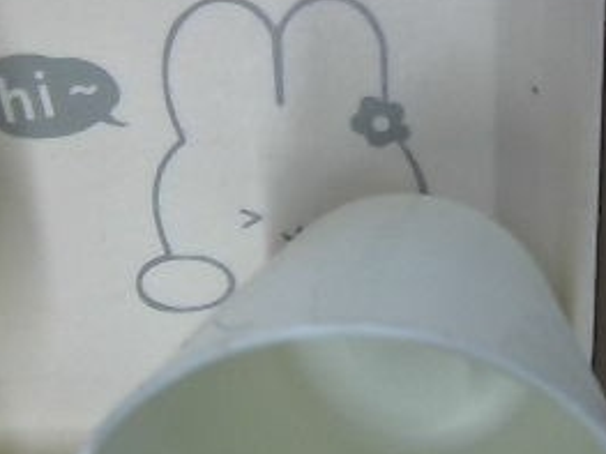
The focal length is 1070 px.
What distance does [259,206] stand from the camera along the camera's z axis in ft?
0.687

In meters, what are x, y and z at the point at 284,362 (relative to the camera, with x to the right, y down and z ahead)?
(-0.003, 0.027, 0.215)

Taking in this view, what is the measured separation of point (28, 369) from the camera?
0.755 feet

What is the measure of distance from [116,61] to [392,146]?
5.3 centimetres

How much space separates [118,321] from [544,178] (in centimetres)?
9.0

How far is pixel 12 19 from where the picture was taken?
0.673 feet

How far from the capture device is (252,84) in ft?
0.661

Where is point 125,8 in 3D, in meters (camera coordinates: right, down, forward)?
(-0.032, -0.040, 0.201)

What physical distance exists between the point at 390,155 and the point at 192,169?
38 mm

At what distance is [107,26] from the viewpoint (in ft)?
0.664

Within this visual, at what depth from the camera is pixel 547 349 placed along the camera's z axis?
14.2 centimetres

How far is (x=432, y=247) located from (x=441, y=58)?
4.4 cm

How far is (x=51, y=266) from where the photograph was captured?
0.726ft

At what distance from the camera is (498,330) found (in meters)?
0.136

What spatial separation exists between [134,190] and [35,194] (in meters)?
0.019

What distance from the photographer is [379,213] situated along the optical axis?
0.621 ft

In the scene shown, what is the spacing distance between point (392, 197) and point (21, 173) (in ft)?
0.234

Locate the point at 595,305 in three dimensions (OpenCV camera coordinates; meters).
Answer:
(0.057, 0.016, 0.206)
